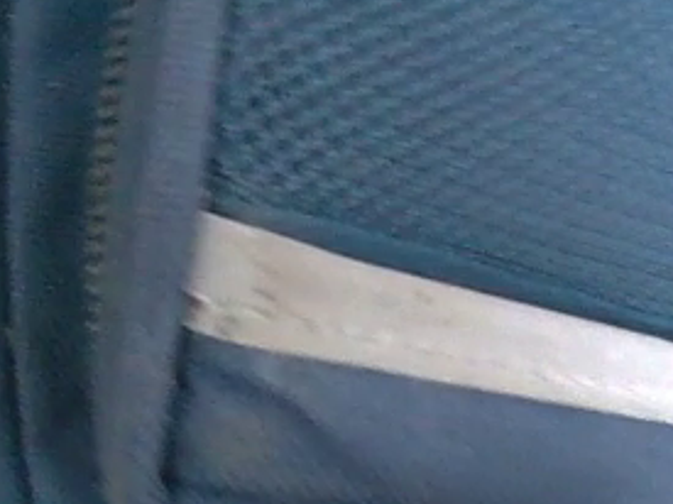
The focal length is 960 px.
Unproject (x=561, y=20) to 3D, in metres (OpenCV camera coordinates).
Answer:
(0.020, -0.020, 0.085)

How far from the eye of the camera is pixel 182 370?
8.6cm

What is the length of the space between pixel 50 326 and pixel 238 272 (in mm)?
20

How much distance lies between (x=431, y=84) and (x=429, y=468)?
0.119ft

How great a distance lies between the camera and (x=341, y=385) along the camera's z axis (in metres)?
0.088

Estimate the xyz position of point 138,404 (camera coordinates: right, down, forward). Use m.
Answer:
(-0.018, 0.014, 0.086)

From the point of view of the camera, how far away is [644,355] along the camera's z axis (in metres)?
0.094

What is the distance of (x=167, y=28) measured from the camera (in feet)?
0.261

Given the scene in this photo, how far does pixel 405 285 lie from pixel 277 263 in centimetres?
1.2

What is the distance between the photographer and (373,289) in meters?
0.086

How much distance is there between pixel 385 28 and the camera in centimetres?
8.2

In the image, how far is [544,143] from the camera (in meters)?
0.087

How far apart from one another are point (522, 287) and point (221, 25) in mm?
35

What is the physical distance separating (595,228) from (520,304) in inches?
0.40

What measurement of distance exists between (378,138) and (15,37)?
0.032m

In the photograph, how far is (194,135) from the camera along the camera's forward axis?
3.21 inches

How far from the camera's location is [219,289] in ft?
0.278

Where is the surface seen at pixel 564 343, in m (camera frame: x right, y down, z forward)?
(0.022, 0.009, 0.091)
